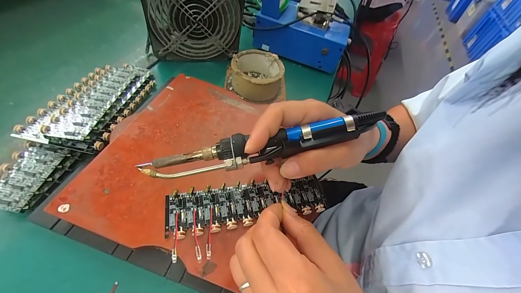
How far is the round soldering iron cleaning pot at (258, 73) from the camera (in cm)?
37.9
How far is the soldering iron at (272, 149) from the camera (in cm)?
18.5
